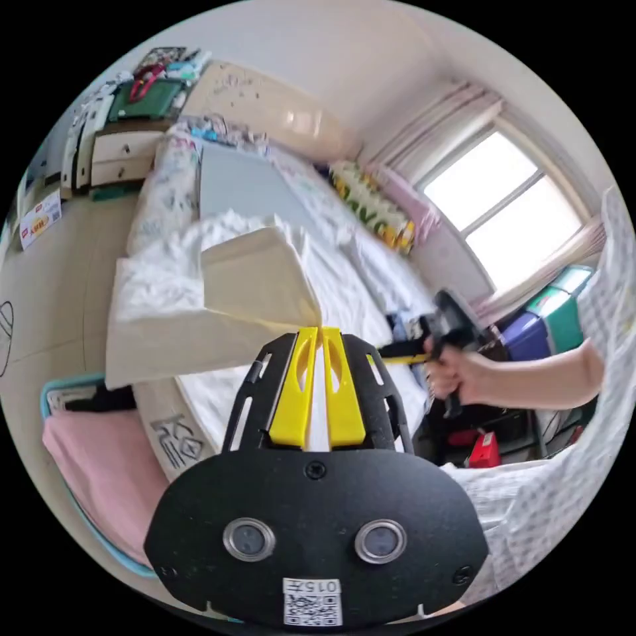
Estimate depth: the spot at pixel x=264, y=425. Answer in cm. Around 6.3 cm.
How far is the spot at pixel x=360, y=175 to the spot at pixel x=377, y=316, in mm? Just about 1409 mm.
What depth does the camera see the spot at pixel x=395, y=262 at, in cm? 117.5 cm, roughly.
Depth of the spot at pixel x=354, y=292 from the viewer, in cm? Maybe 55.0 cm.
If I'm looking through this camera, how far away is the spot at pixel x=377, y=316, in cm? 58.5 cm.
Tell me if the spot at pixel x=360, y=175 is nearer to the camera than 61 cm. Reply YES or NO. NO.
